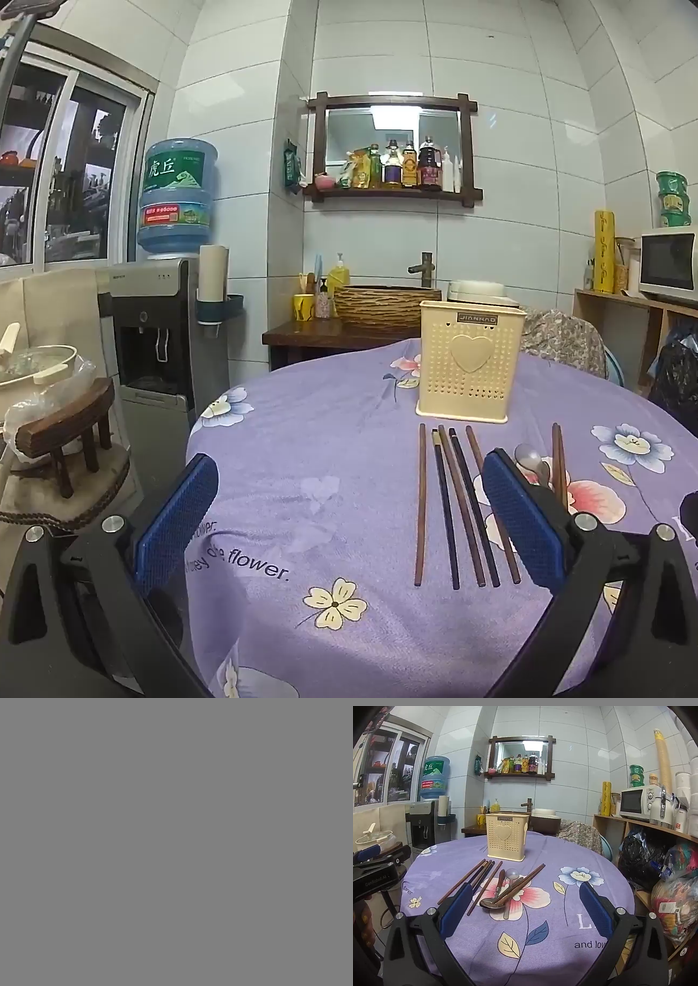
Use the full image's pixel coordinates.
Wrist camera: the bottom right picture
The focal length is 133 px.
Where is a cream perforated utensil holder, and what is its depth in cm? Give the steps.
Location: (506, 838)
Opposite edges: (487, 834), (525, 838)
Size in pixels = sqrt((525 - 487)^2 + (838 - 834)^2) = 38 px
Real size ≈ 13.4 cm
Depth = focal length * real size / size in pixels = 133 * 13.4 / 38 = 46.9 cm
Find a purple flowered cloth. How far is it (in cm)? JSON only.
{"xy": [547, 932], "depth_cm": 17.6}
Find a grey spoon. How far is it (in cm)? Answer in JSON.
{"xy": [511, 876], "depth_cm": 32.7}
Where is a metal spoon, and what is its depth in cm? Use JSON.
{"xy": [486, 902], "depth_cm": 22.3}
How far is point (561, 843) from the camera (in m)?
0.686
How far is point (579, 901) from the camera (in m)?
0.251
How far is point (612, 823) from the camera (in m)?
1.214
